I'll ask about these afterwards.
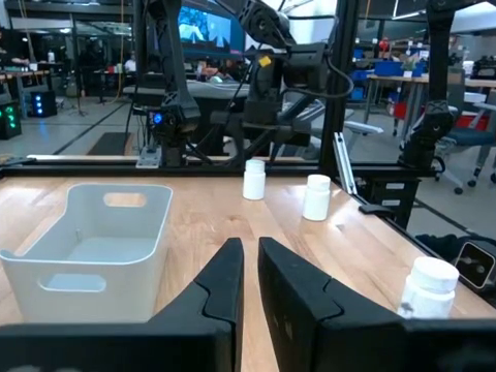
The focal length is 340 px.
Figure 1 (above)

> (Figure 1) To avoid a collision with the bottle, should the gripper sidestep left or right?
left
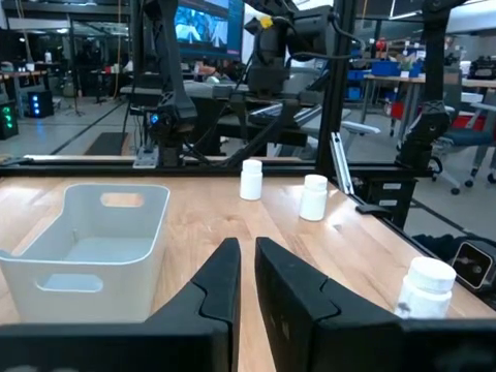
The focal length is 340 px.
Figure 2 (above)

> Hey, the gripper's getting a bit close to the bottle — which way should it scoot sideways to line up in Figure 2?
right
